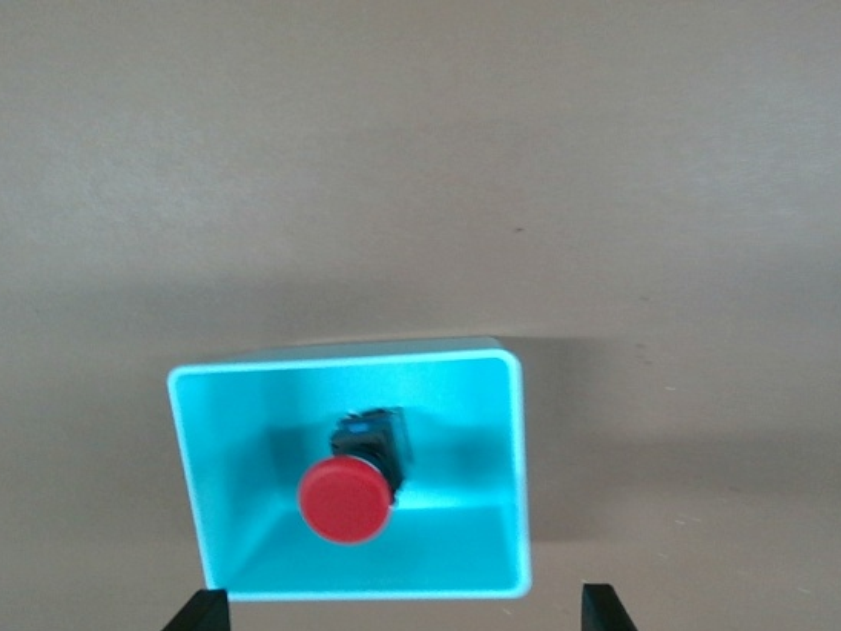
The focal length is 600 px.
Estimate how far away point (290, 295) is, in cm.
30.2
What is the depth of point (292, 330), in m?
0.306
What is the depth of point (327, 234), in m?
0.293
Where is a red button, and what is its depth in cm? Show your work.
Location: (344, 495)
Endpoints: (300, 498), (392, 498)
Size in pixels = 392 - 300 = 92 px
Real size ≈ 3.7 cm
Depth = focal length · real size / size in pixels = 600 · 3.7 / 92 = 24.1 cm
